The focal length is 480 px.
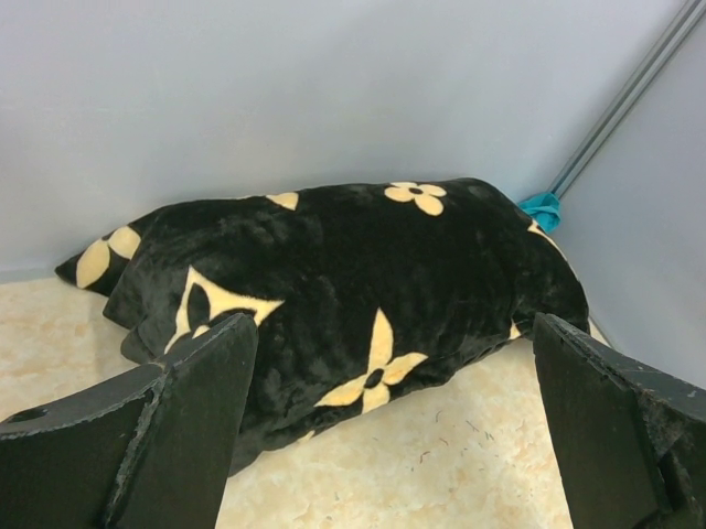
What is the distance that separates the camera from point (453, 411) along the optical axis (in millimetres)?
697

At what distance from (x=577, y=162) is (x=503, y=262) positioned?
0.464 metres

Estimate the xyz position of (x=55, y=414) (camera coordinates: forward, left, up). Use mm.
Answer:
(78, 46, -23)

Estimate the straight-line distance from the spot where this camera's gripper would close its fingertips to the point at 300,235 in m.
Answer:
0.422

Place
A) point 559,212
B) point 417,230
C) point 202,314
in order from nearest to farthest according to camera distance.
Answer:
point 202,314 < point 417,230 < point 559,212

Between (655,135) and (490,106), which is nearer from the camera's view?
(490,106)

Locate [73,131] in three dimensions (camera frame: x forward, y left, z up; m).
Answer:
(0.562, 0.314, 0.150)

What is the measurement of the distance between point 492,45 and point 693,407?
27.89 inches

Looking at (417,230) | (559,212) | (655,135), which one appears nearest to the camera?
(417,230)

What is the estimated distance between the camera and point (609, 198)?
922 mm

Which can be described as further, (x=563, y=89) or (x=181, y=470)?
(x=563, y=89)

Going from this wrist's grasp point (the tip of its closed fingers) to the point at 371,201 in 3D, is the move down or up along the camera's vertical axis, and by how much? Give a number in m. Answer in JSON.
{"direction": "up", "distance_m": 0.103}

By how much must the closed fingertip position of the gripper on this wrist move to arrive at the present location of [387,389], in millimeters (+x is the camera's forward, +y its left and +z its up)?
(424, -30, -131)

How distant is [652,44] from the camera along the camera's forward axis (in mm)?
786

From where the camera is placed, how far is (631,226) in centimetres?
88.7

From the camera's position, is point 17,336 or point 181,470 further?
point 17,336

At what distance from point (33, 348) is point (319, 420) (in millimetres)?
361

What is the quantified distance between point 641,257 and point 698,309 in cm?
13.8

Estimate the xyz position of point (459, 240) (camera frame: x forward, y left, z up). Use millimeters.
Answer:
(630, -143, 32)

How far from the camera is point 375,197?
25.24 inches

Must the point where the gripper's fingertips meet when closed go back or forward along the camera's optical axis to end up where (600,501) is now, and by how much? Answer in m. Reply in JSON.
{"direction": "back", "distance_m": 0.052}

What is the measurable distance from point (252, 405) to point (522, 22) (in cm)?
62.3

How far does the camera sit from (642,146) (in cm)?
84.9

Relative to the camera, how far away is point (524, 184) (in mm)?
985

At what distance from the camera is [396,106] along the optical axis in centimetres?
70.1

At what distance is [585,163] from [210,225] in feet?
2.526

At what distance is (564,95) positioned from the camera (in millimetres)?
811
